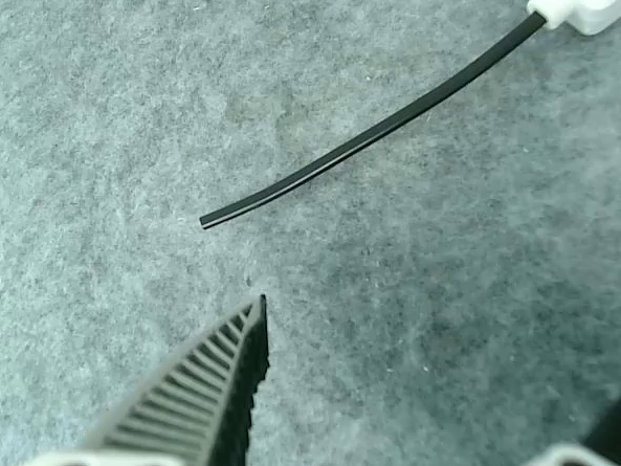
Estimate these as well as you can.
[request] What is the distance between the camera and pixel (377,326)?
A. 0.230 m
B. 0.098 m
C. 0.150 m
[reply] C. 0.150 m
[request] Which is the more distant of pixel (266,222) and pixel (415,402)?
A. pixel (415,402)
B. pixel (266,222)
[reply] B. pixel (266,222)
[request] Report the depth value at pixel (228,307).
A. 0.173 m
B. 0.116 m
C. 0.078 m
D. 0.257 m
[reply] A. 0.173 m
[request] From where the camera is, is pixel (248,137) the more distant one compared to pixel (604,365)?
A. No
B. Yes
[reply] B. Yes
[request] Need depth of pixel (315,212) from the camera.
A. 0.069 m
B. 0.045 m
C. 0.168 m
D. 0.108 m
[reply] C. 0.168 m
